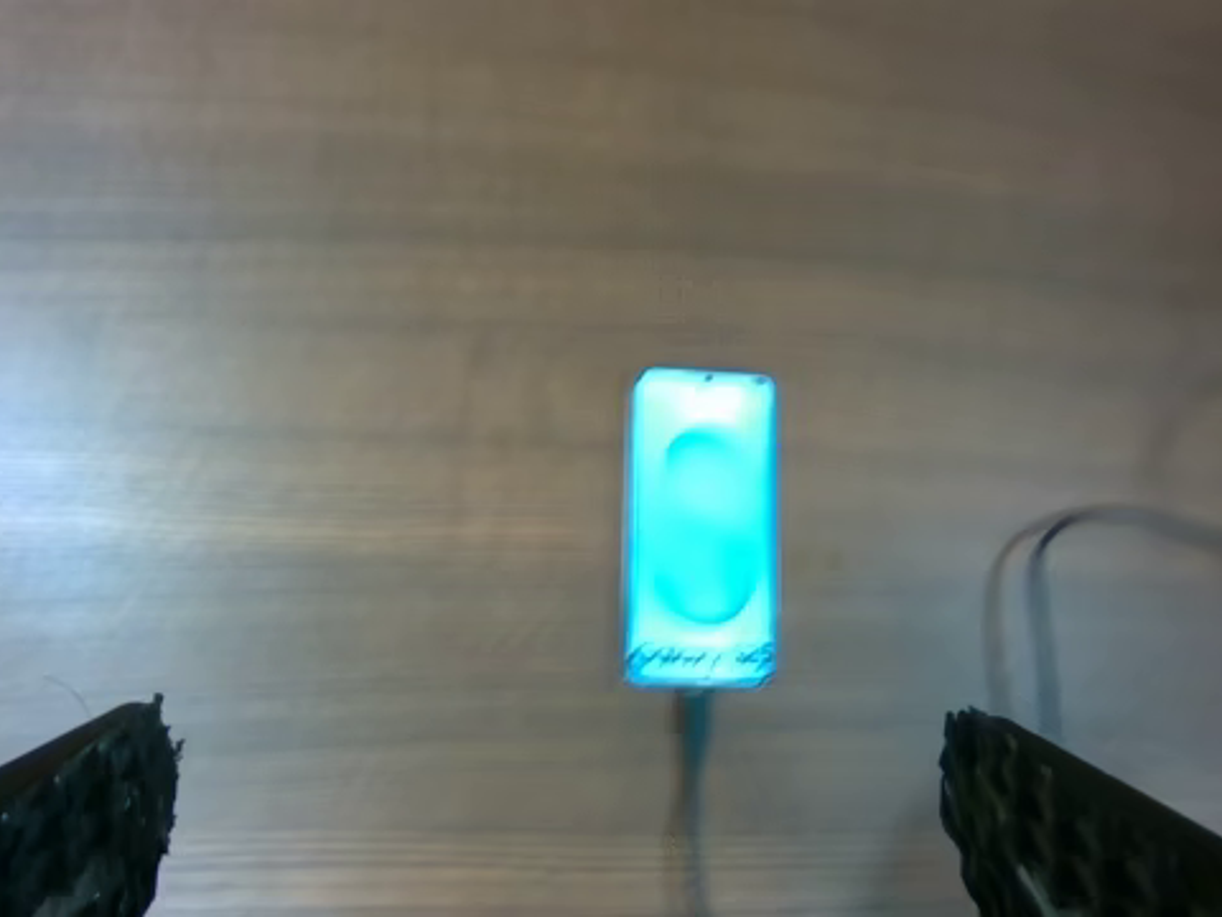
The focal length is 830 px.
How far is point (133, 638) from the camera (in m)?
0.348
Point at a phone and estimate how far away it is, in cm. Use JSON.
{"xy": [701, 513], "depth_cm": 38.9}
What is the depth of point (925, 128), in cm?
44.8
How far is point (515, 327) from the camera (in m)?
0.395
